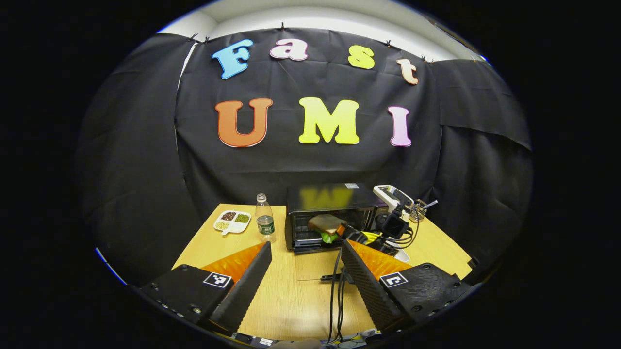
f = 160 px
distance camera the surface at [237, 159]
Depth: 0.744 metres.
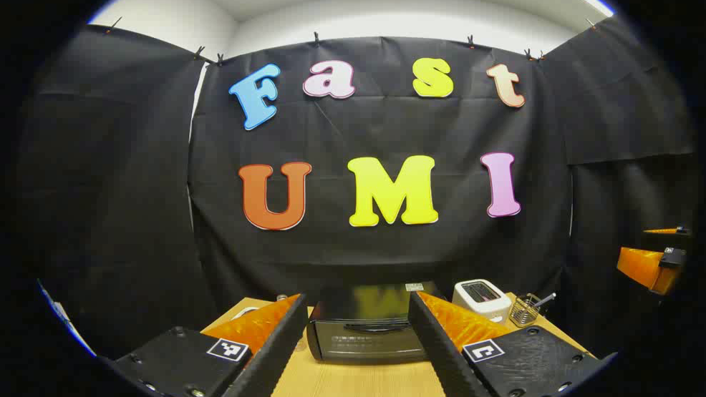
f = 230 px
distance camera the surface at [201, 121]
Depth: 0.829 metres.
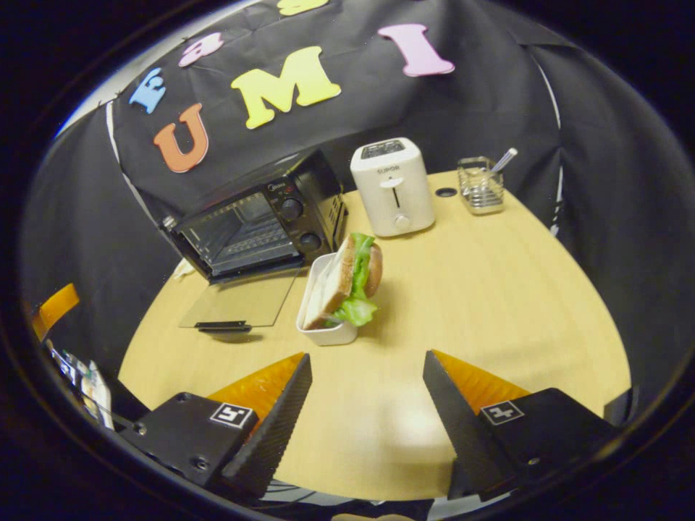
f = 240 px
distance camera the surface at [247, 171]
Depth: 0.772 metres.
